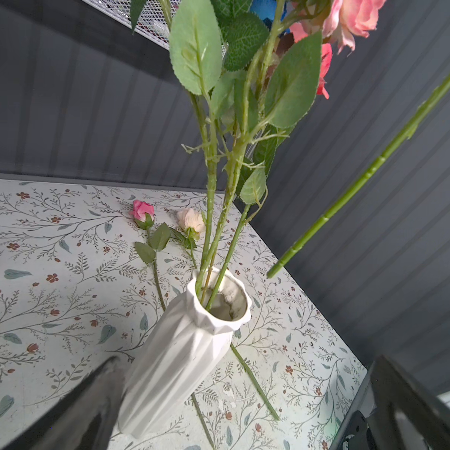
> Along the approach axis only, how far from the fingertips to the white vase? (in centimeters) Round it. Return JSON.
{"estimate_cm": 11}
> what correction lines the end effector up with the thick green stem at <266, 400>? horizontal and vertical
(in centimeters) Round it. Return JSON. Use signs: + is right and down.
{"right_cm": 4, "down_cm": 39}
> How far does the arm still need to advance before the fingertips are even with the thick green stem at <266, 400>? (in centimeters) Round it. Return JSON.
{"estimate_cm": 22}
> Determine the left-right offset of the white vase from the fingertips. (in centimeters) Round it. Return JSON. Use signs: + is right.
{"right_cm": -6}
